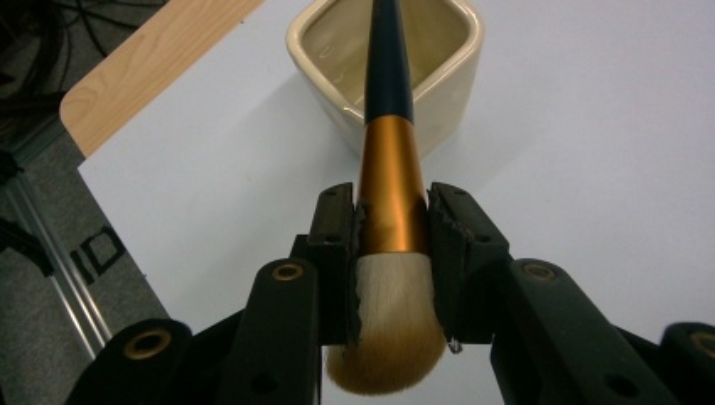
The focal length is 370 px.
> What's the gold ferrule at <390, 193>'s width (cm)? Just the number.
2
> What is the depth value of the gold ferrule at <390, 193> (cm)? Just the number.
10
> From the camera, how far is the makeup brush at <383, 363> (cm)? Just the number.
8
